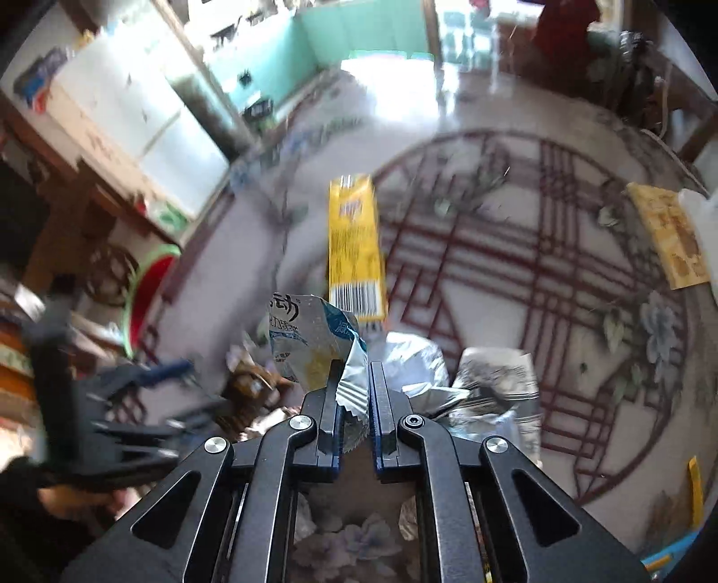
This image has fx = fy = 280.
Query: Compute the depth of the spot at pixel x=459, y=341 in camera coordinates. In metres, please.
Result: Along the camera's viewing axis, the spot at pixel x=459, y=341 is 0.211 metres out.
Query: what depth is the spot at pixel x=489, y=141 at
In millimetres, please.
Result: The camera is separated from the spot at pixel x=489, y=141 by 285 millimetres.
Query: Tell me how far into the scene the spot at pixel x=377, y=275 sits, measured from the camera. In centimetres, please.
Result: The spot at pixel x=377, y=275 lies at roughly 18.5 centimetres from the camera.
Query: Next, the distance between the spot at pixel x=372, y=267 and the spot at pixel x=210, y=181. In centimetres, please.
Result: Between the spot at pixel x=372, y=267 and the spot at pixel x=210, y=181, the distance is 189.5 centimetres.
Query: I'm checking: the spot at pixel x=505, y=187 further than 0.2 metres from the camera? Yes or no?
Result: Yes.
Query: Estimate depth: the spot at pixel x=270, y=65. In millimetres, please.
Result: The distance between the lens and the spot at pixel x=270, y=65 is 1617 millimetres.
